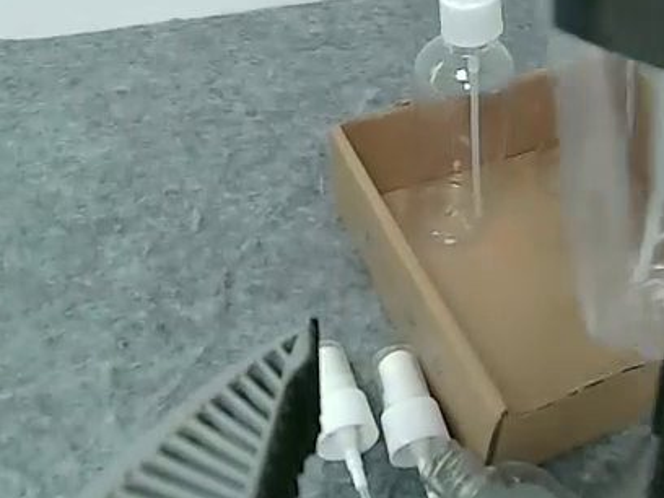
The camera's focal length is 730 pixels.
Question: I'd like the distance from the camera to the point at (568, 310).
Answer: Roughly 31.6 centimeters.

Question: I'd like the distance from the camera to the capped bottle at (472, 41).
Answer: Roughly 26.8 centimeters.

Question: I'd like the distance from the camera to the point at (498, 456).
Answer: Roughly 25.1 centimeters.

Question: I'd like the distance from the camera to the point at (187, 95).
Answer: Roughly 43.8 centimeters.

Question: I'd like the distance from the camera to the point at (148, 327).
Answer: Roughly 32.4 centimeters.

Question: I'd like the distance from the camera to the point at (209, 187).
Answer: Roughly 38.2 centimeters.

